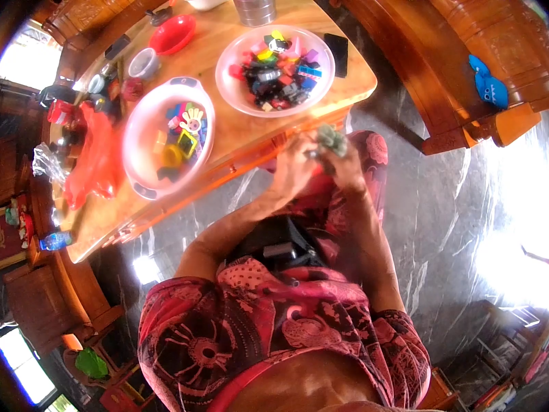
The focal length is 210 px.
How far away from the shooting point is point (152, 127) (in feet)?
1.600

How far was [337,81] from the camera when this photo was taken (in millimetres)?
494

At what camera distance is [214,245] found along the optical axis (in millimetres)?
359

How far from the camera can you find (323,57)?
429 millimetres

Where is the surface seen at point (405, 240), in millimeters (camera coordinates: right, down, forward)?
(766, 203, 1062)

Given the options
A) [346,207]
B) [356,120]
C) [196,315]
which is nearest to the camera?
[196,315]

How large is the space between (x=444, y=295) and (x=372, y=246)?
4.594 ft

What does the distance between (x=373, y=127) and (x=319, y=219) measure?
2.806 ft

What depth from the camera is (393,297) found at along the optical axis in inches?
12.97

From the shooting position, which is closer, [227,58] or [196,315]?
[196,315]

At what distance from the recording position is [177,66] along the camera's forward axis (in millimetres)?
548

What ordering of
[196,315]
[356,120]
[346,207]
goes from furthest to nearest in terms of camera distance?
[356,120] > [346,207] > [196,315]

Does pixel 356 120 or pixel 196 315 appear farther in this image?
pixel 356 120

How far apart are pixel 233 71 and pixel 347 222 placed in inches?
18.47

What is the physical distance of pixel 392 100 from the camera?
0.997 meters

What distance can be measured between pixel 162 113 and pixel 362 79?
0.573m

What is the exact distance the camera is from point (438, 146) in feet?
2.832

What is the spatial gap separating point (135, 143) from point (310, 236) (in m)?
0.518

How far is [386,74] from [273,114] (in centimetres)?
104.4

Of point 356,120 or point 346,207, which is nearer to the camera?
point 346,207

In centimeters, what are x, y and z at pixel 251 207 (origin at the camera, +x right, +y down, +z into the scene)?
(-4.2, 0.3, 37.9)

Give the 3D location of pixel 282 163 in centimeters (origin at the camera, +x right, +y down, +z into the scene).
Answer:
(1.4, -7.3, 35.6)

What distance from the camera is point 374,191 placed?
1.353ft
